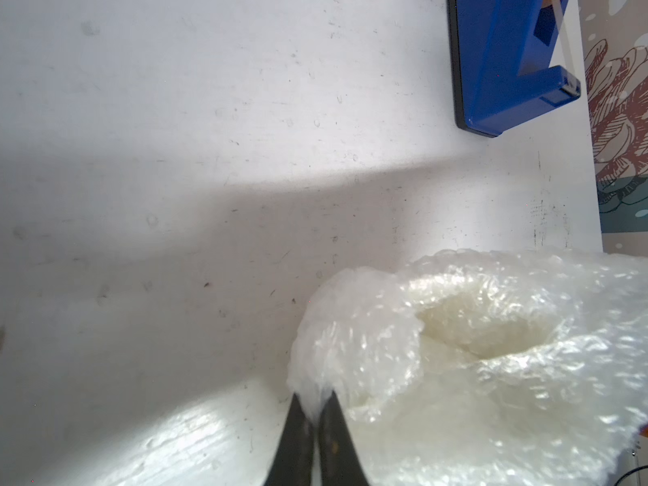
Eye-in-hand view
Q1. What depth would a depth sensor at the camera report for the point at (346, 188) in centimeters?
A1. 16.0

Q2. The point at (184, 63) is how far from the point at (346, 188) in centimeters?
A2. 9.6

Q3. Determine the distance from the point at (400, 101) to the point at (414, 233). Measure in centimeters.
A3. 8.7

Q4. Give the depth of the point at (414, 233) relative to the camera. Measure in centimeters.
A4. 19.5

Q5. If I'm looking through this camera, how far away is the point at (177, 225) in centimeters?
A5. 10.9

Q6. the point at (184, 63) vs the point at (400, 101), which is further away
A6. point at (400, 101)

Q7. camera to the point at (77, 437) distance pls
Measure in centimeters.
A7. 9.2

